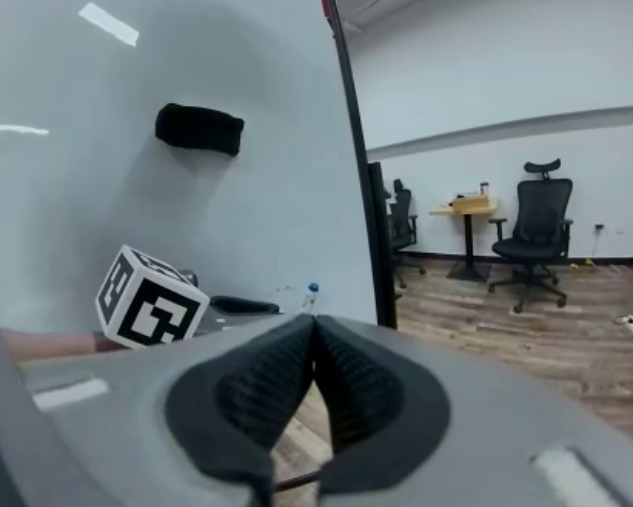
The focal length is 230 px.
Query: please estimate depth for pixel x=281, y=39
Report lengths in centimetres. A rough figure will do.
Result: About 28 cm.
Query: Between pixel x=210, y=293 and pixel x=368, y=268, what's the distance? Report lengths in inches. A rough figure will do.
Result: About 11 in, straight-line.
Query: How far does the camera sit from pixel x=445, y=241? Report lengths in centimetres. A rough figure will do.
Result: It's about 254 cm away.
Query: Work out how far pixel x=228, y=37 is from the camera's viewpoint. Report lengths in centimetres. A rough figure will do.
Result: Somewhere near 25 cm.
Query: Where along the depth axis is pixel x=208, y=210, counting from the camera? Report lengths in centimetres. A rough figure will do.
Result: Estimated at 32 cm.
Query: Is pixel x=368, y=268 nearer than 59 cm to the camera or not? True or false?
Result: true
